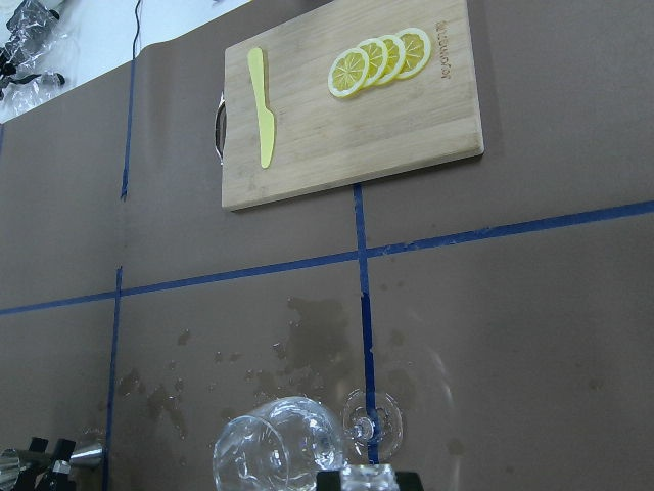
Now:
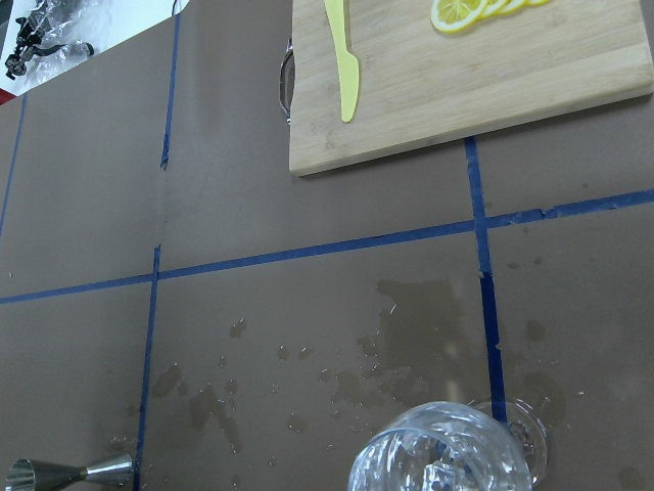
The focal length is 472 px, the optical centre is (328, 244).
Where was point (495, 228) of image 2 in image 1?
[372, 258]
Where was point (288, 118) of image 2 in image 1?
[221, 162]
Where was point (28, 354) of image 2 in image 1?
[13, 361]
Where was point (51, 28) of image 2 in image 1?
[25, 59]
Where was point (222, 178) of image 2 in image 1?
[170, 210]
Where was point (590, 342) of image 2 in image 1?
[432, 346]
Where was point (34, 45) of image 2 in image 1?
[9, 75]
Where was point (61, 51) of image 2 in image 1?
[34, 82]
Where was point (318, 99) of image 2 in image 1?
[243, 147]
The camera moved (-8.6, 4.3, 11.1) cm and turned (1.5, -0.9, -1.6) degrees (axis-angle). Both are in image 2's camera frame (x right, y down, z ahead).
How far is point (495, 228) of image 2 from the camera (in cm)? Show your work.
In image 1: (372, 258)
Lens distortion: small
Corrected for the turn = (372, 258) rotated by (-1.5, 0.9, 1.6) degrees = (379, 272)
Disparity in x = 379 - 495 = -116 px
Pixels from centre = 379 - 328 = 51 px
Depth = (focal length * move right - pixels from centre * move ahead) / disparity = (472 * (-8.6) - 51 * 11.1) / (-116) = (-4059.2 - 566.1) / (-116) = -4625.3 / (-116) = 39.9 cm
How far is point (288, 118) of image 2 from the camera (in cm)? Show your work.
In image 1: (221, 162)
Lens distortion: small
Corrected for the turn = (221, 162) rotated by (-1.5, 0.9, 1.6) degrees = (231, 172)
Disparity in x = 231 - 288 = -57 px
Pixels from centre = 231 - 328 = -97 px
Depth = (focal length * move right - pixels from centre * move ahead) / disparity = (472 * (-8.6) - (-97) * 11.1) / (-57) = (-4059.2 - (-1076.7)) / (-57) = -2982.5 / (-57) = 52.3 cm
